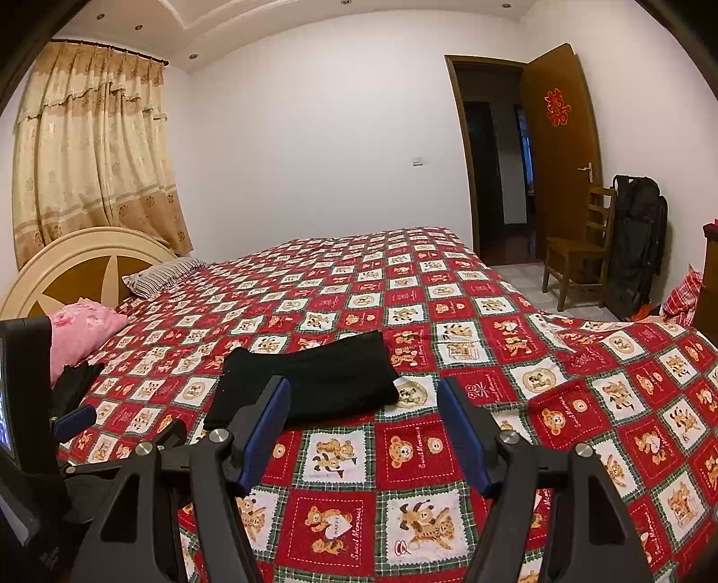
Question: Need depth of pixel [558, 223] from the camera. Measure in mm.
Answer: Approx. 2024mm.

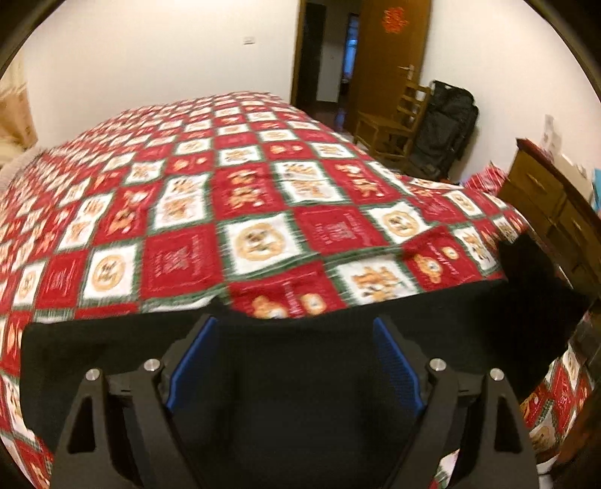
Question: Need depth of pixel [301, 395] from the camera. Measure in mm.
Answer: Approx. 132mm.

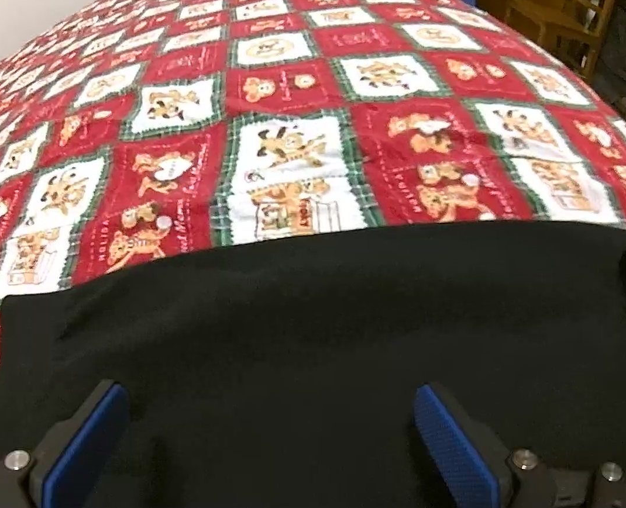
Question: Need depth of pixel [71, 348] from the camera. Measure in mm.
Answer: Approx. 147mm.

